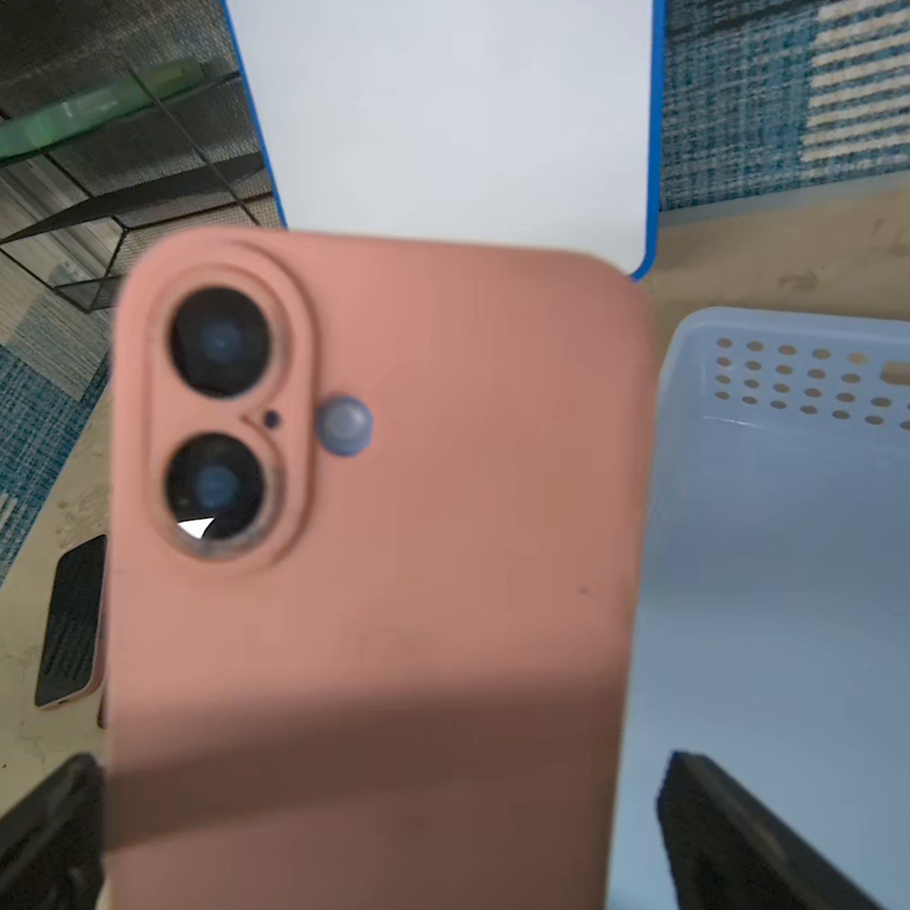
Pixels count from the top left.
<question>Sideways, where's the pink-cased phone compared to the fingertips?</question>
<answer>right 8 mm</answer>
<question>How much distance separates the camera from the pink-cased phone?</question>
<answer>69 mm</answer>
